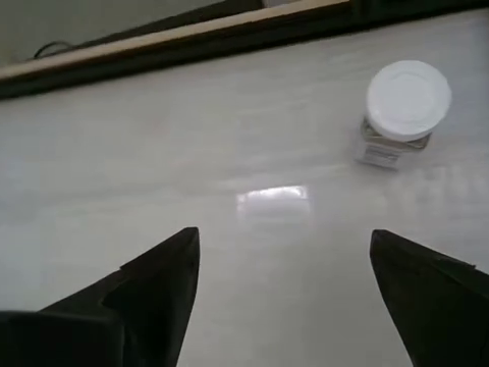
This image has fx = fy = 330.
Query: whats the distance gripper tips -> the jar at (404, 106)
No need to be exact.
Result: ~12 cm
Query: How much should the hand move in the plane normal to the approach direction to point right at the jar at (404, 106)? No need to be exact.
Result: right by 7 cm, then up by 3 cm
